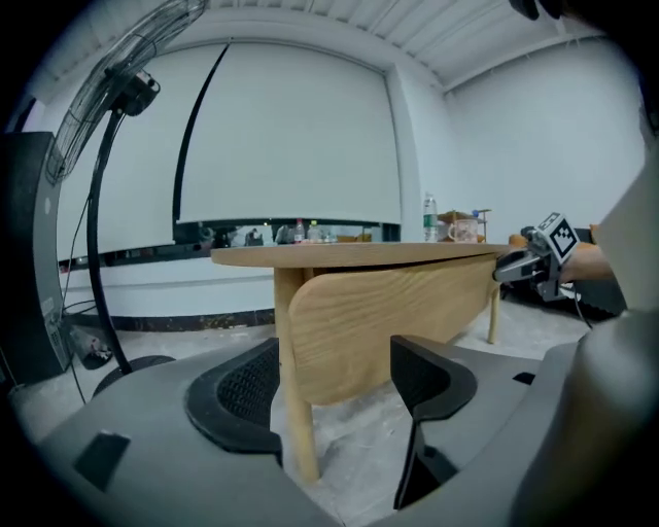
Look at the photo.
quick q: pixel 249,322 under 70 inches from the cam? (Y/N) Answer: Y
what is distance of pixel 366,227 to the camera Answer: 50.1 inches
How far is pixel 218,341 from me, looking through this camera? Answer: 24.4 inches
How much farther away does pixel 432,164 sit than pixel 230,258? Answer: 41.7 inches
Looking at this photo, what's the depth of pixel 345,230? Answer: 47.5 inches
